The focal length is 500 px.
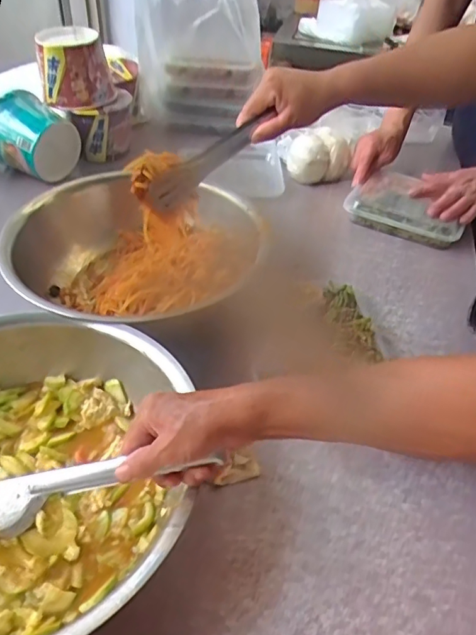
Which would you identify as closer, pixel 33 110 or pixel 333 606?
pixel 333 606

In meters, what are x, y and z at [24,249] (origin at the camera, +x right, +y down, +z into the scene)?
(-0.290, -0.091, 0.694)

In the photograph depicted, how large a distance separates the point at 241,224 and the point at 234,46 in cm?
55.1

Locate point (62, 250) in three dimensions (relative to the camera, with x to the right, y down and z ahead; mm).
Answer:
(-255, -97, 743)

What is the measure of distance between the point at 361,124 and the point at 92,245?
714 mm

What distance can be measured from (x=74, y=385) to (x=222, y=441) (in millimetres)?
273

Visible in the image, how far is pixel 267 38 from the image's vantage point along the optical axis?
224.7cm

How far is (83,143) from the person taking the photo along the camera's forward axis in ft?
3.383

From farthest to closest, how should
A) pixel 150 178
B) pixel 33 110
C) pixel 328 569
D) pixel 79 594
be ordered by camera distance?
1. pixel 33 110
2. pixel 150 178
3. pixel 328 569
4. pixel 79 594

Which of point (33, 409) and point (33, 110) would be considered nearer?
point (33, 409)

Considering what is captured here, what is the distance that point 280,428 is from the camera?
14.66 inches

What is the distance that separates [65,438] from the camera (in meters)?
0.548

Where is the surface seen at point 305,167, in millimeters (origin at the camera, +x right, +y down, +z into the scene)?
(131, -290, 978)

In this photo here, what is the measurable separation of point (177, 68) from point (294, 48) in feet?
2.656

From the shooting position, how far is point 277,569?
1.573ft

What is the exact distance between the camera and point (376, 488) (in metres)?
0.544

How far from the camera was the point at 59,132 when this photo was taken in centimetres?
96.1

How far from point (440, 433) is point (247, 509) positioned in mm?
259

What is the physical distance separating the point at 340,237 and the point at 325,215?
0.060m

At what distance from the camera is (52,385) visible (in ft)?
1.930

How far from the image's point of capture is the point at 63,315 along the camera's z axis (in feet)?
1.913

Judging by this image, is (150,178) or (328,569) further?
(150,178)

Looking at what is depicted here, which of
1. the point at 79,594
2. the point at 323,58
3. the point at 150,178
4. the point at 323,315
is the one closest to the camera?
the point at 79,594
